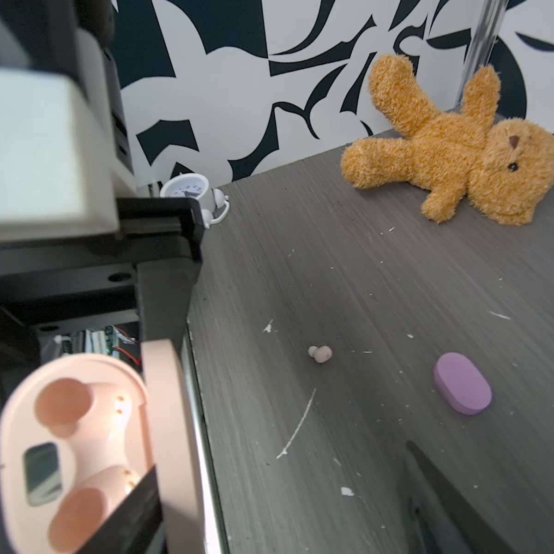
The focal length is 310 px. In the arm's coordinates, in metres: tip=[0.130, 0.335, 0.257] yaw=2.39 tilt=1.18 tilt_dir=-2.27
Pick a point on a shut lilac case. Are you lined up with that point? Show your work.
Shut lilac case: at (462, 383)
Going straight down, the gripper lands at: (323, 526)
Error right in the image ≈ 0.151 m
Error up in the image ≈ 0.107 m
Image right, in the arm's axes = (cos(yaw), sin(yaw)) = (cos(2.39), sin(2.39)) = (-0.731, 0.683)
Image up, in the arm's axes = (-sin(yaw), cos(yaw)) = (-0.683, -0.731)
Move = error right × image right + error up × image up = 0.151 × (-0.731, 0.683) + 0.107 × (-0.683, -0.731) = (-0.183, 0.025) m
Target = tip + move = (0.130, 0.335) + (-0.183, 0.025) = (-0.053, 0.360) m
Length of the move = √((-0.183)² + 0.025²) = 0.185 m
Lined up (within 0.02 m)? 0.185 ≥ 0.02, so no
